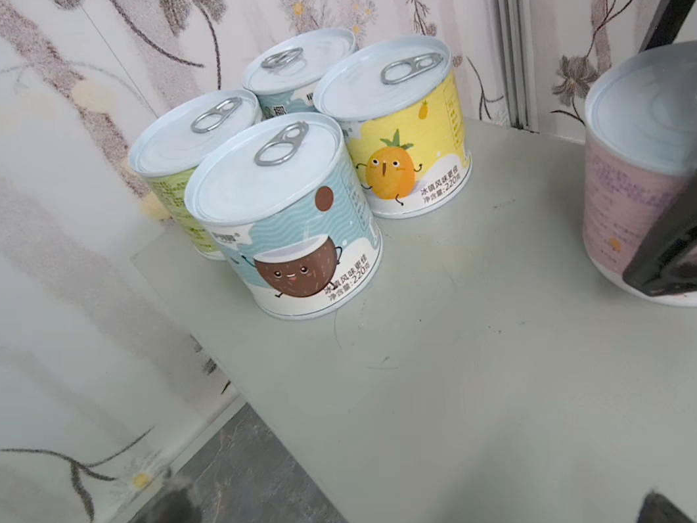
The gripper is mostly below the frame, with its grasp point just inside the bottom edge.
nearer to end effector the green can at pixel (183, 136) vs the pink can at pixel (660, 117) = The pink can
